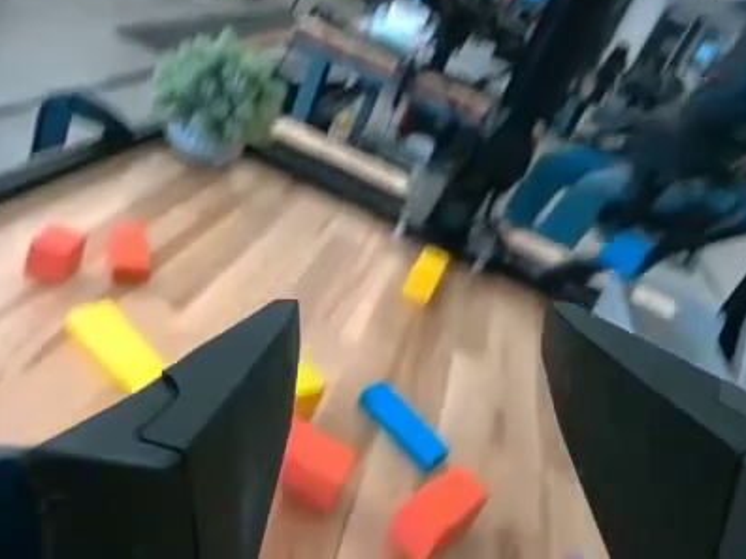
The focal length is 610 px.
[request] To bring the red-orange block at pixel (x=57, y=247) toward the small yellow block at pixel (x=311, y=383), should the gripper drag it leftward in the image? Answer in JSON.
[reply] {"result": "no"}
[request] If you reflected this image in a mirror held along its bottom edge, would the reflection show the red-orange block at pixel (x=57, y=247) to the right or left of the small yellow block at pixel (x=311, y=383)? Answer in JSON.
[reply] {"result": "left"}
[request] If the photo were read like a map with north at the top, which of the small yellow block at pixel (x=311, y=383) or the red-orange block at pixel (x=57, y=247) would be further north? Answer in JSON.
[reply] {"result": "the red-orange block"}
